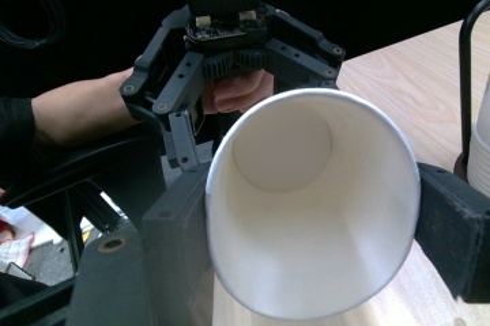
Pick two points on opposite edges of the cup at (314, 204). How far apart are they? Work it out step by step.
Physical span: about 6.2 cm
Edges: (206, 204), (418, 204)
Apparent span = 418 - 206 = 212 px
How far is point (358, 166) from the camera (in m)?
0.124
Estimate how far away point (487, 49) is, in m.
0.376
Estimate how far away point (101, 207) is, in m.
1.459
